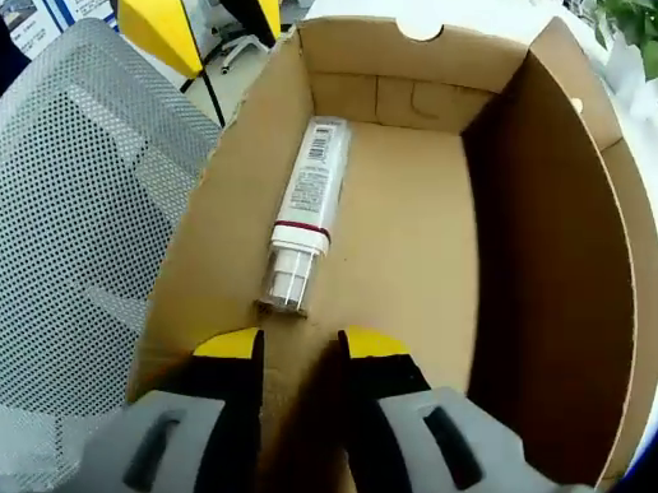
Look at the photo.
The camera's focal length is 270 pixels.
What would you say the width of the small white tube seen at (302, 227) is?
Around 2.7 cm across.

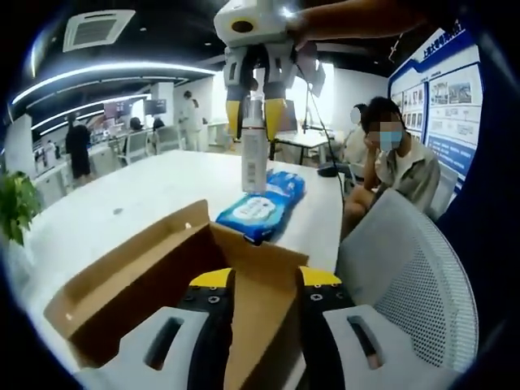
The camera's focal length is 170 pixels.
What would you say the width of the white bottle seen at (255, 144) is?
Around 3.1 cm across.

